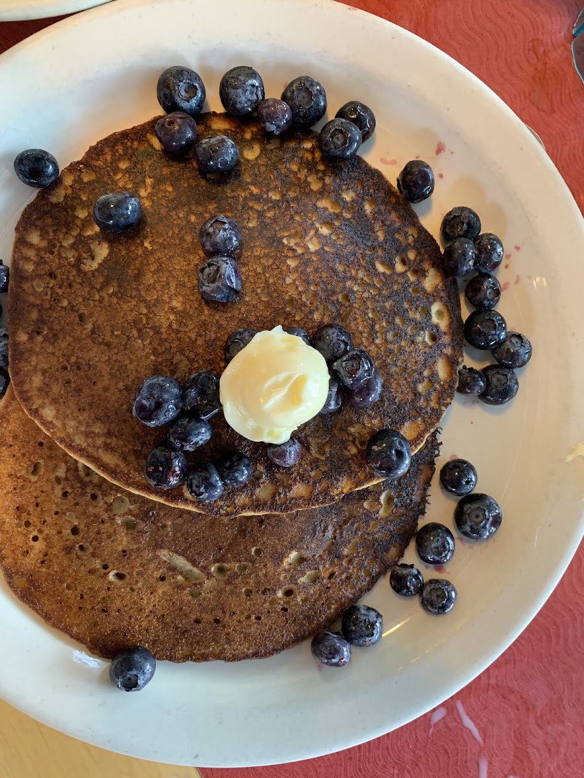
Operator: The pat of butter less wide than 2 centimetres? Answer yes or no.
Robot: no
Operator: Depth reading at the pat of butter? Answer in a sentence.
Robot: The pat of butter lies at roughly 21.3 centimetres from the camera.
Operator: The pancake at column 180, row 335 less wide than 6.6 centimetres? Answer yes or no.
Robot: no
